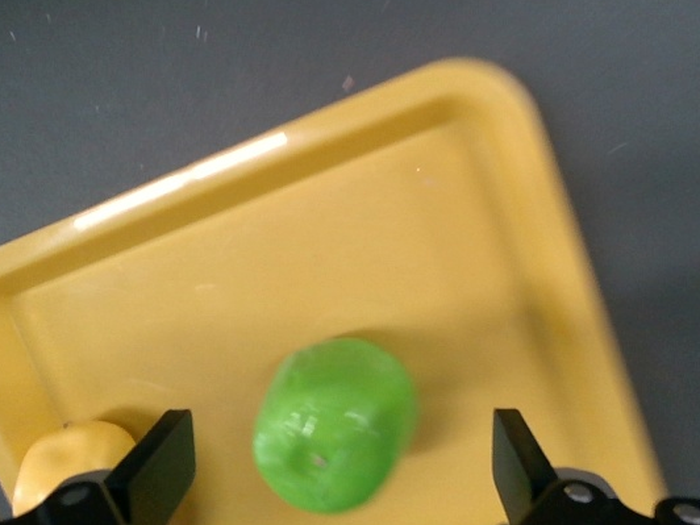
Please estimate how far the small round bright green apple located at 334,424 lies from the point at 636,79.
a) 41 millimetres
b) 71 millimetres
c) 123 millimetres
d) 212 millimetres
d)
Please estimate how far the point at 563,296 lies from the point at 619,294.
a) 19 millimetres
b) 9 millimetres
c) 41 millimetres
c)
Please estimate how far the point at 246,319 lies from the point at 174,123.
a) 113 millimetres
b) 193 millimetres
a)
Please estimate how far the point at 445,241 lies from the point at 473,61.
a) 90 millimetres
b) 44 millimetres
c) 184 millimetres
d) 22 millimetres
a)
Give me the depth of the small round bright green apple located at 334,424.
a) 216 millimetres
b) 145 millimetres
a)
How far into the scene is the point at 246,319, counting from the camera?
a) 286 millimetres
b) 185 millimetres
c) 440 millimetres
a)
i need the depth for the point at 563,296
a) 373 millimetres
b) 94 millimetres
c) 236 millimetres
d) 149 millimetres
c)
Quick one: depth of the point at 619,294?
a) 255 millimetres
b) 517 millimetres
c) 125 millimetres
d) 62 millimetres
a)
